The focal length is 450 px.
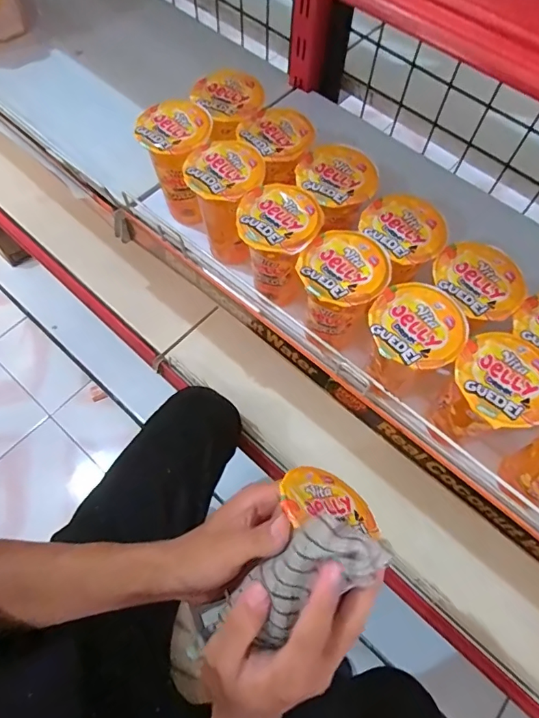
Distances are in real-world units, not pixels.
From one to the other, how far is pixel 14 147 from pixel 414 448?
1.176 m

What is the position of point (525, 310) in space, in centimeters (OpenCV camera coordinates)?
(19.5, -3.7, 34.1)

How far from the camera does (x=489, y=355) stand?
32.2 centimetres

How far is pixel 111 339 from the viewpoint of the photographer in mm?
1212

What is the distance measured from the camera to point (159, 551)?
342 mm

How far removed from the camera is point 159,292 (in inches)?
35.52

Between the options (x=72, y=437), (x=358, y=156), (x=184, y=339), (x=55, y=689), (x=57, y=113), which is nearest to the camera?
(x=358, y=156)

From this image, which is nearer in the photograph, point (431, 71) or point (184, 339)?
point (431, 71)

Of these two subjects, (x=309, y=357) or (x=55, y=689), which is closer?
(x=309, y=357)

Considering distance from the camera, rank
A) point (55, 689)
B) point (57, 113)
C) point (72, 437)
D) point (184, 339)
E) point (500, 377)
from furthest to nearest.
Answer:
point (72, 437) > point (184, 339) > point (57, 113) > point (55, 689) > point (500, 377)

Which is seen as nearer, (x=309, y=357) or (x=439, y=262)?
(x=439, y=262)

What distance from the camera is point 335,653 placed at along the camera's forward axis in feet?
0.920

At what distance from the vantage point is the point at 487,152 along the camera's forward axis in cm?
54.1

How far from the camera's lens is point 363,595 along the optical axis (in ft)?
0.925

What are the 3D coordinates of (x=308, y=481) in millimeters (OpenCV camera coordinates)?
(27, 86, 313)

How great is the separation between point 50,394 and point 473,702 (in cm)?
119.2

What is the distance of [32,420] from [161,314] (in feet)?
1.869

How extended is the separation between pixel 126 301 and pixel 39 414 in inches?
19.93

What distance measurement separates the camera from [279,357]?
939mm

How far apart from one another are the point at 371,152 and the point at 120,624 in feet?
2.273

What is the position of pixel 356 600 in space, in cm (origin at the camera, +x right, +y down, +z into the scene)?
(5.5, 15.2, 28.3)

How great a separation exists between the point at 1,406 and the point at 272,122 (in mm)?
1132

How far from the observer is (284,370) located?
3.116 feet
